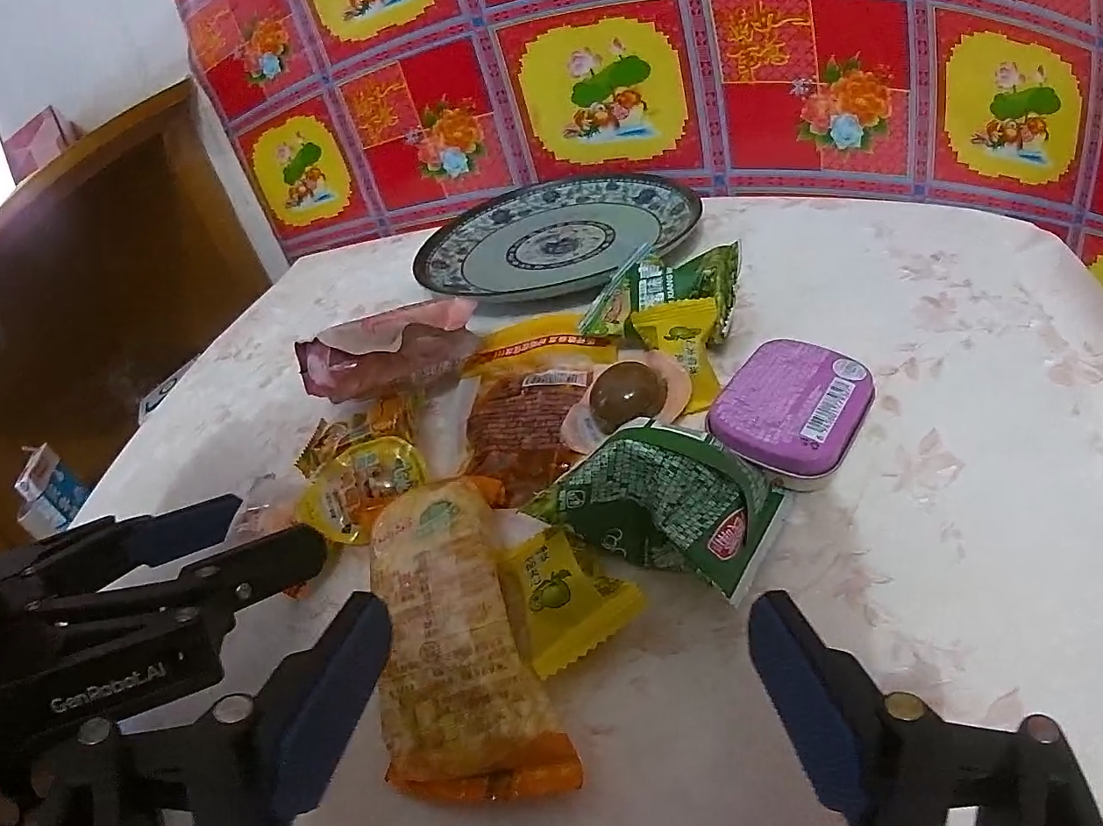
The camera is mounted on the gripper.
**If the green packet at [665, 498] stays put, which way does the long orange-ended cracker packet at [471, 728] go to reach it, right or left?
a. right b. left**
a

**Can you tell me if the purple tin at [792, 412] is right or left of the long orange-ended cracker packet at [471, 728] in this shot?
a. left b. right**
b

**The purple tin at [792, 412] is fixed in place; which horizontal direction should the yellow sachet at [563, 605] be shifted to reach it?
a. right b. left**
a

